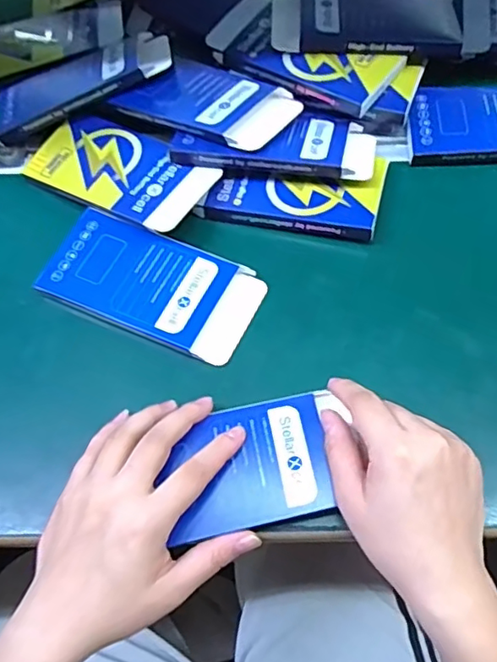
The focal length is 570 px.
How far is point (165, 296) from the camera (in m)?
0.411
